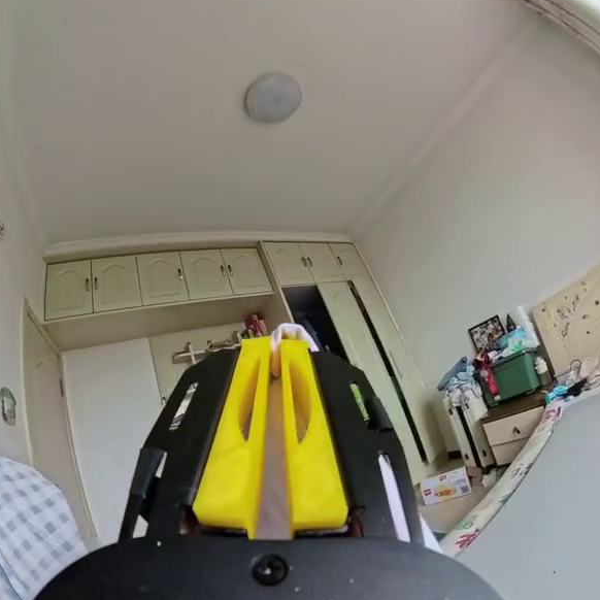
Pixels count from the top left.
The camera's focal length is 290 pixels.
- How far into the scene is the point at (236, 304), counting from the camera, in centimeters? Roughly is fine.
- about 296cm
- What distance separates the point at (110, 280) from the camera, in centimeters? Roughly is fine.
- about 231cm
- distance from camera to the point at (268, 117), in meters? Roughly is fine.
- about 1.98m
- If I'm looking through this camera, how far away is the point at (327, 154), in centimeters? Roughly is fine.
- about 253cm
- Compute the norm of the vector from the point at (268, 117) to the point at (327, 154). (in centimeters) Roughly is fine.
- about 73cm
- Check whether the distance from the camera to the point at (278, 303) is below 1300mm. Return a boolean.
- false
